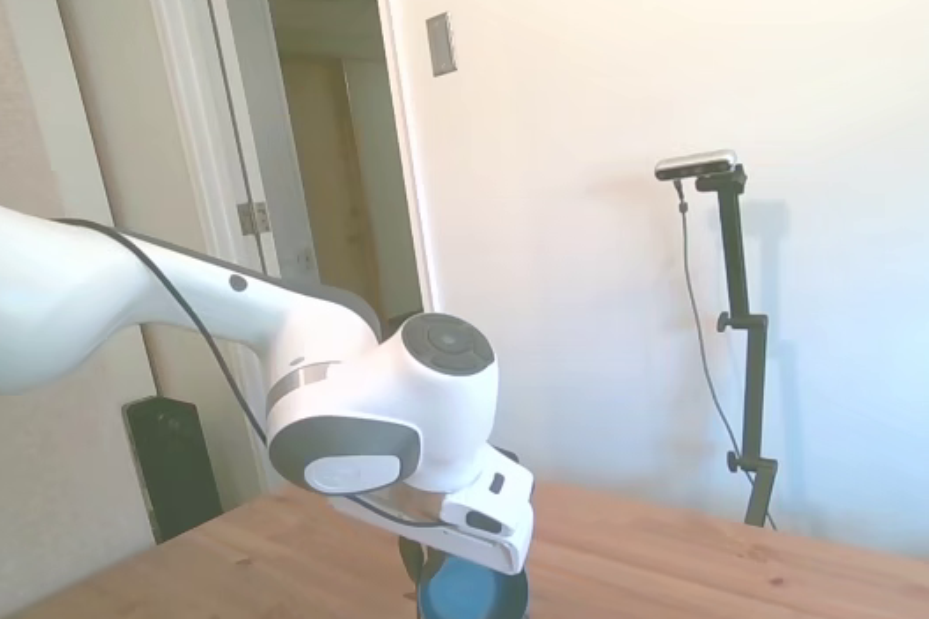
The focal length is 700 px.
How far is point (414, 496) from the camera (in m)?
0.574
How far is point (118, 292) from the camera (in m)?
0.435
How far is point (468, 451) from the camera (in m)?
0.541
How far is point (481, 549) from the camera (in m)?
0.638
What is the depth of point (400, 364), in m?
0.490
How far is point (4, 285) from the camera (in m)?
0.367
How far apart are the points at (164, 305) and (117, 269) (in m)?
0.073
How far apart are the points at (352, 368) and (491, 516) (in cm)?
17.7
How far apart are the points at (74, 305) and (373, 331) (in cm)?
23.9
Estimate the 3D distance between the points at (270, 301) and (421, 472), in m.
0.180
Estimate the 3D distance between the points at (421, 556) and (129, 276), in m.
0.389
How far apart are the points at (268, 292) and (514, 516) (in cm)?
27.2
